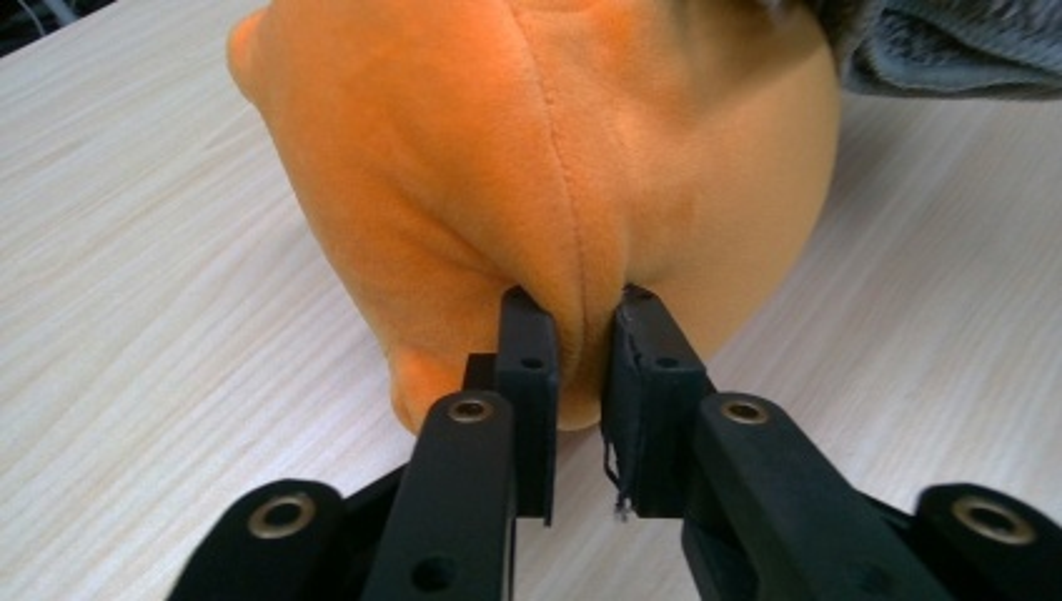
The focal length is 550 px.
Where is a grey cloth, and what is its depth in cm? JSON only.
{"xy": [938, 48], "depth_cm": 12.5}
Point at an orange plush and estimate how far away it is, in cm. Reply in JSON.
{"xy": [562, 146], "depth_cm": 9.7}
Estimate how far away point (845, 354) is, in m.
0.159
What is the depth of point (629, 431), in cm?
8.3
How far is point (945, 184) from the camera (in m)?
0.188
